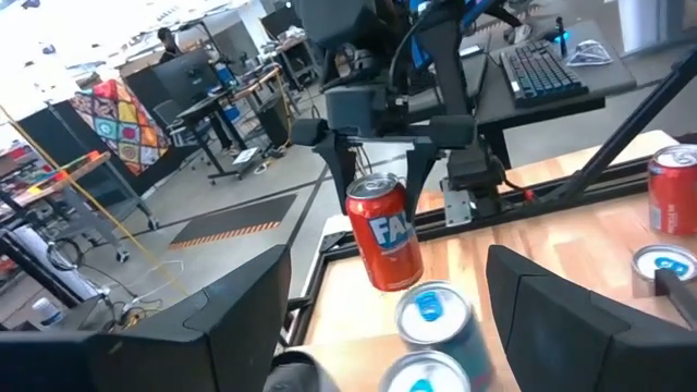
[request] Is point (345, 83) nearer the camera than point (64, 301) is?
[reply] Yes.
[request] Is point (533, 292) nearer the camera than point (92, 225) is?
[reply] Yes.
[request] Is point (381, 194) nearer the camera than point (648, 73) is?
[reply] Yes.
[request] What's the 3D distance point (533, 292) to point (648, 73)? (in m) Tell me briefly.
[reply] About 3.224 meters apart.
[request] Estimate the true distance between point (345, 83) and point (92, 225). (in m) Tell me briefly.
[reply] Estimated: 4.269 meters.
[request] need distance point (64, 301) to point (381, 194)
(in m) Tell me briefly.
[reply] Approximately 3.538 meters.
